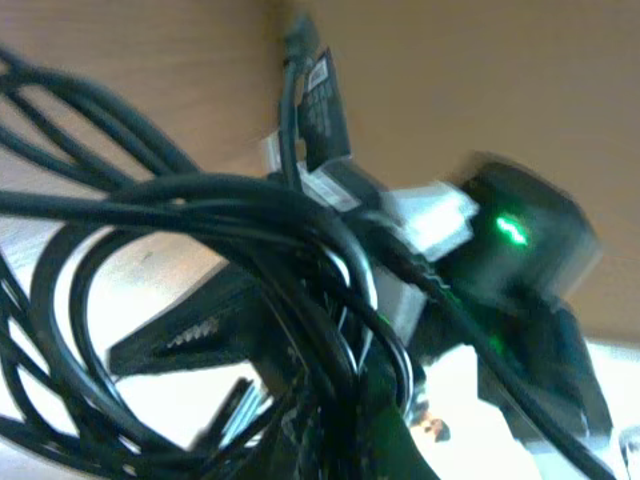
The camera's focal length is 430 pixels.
| point [70, 47] depth | 33.9 centimeters. |
| point [231, 395] distance from point [70, 47] | 47.8 centimeters. |
| lens-to-point [226, 52] distance | 54.0 centimeters. |
